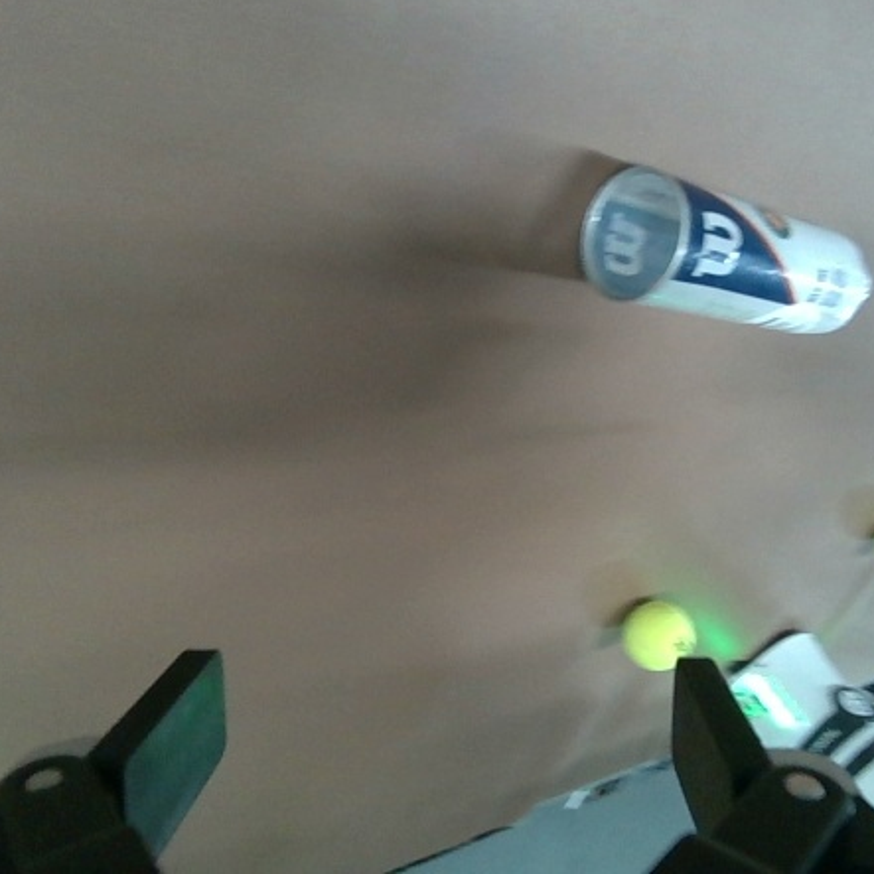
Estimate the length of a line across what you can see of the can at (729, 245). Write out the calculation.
Real size ≈ 7.0 cm
Endpoints: (706, 315), (745, 201)
Apparent size = √((745 − 706)² + (315 − 201)²) = 120 px
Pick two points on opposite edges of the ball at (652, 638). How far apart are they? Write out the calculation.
Real size ≈ 7.0 cm
Endpoints: (629, 656), (685, 613)
Apparent size = √((685 − 629)² + (656 − 613)²) = 71 px
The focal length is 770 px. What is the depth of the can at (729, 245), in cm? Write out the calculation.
Distance from the camera = focal length × real size / apparent size = 770 × 7.0 / 120 = 44.9 cm
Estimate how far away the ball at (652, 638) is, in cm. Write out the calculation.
Distance from the camera = focal length × real size / apparent size = 770 × 7.0 / 71 = 75.9 cm
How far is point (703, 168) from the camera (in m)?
0.48
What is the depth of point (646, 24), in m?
0.40
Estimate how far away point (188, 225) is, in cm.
33.5
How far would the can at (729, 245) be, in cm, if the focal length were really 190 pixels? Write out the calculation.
Distance from the camera = focal length × real size / apparent size = 190 × 7.0 / 120 = 11.1 cm
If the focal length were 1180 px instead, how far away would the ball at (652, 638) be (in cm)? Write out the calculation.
Distance from the camera = focal length × real size / apparent size = 1180 × 7.0 / 71 = 116.3 cm
